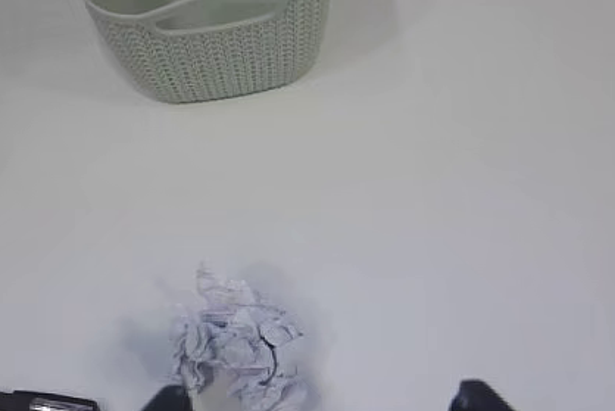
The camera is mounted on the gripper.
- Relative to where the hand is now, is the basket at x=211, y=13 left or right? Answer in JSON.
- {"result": "left"}
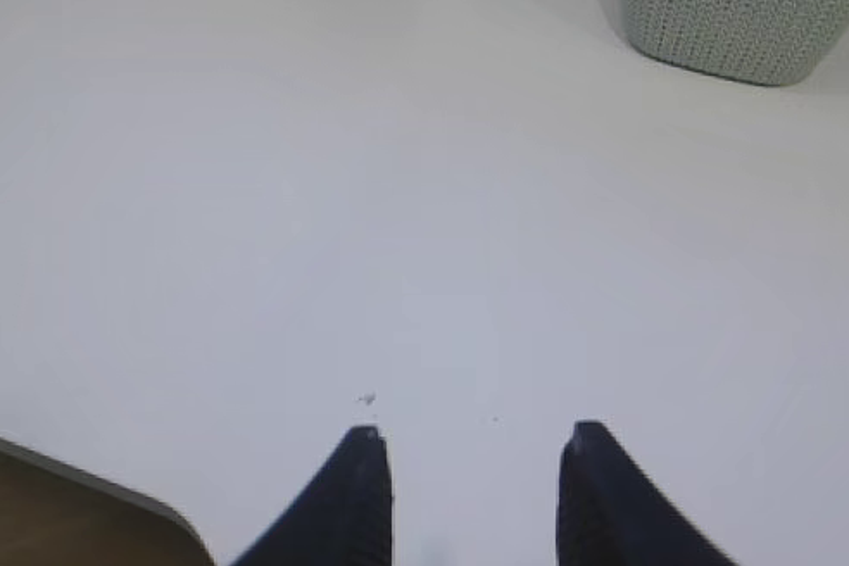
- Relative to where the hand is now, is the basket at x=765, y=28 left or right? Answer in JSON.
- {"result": "right"}
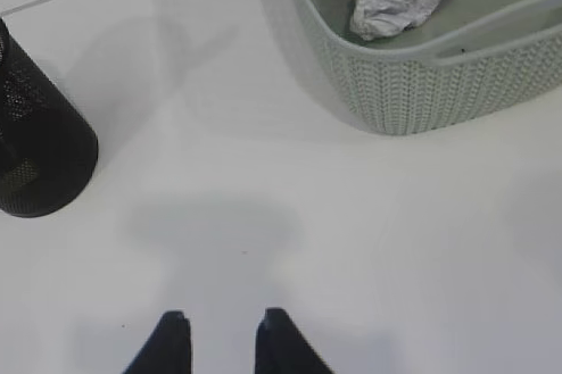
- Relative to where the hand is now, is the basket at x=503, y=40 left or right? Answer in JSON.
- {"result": "right"}
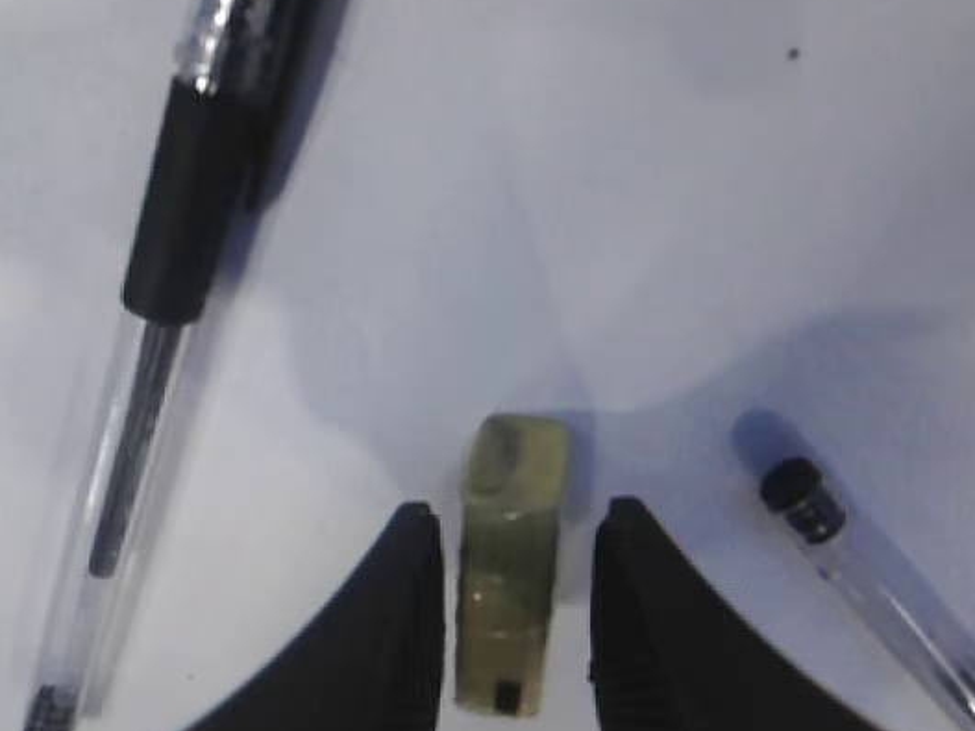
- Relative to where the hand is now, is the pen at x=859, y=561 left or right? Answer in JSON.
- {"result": "right"}
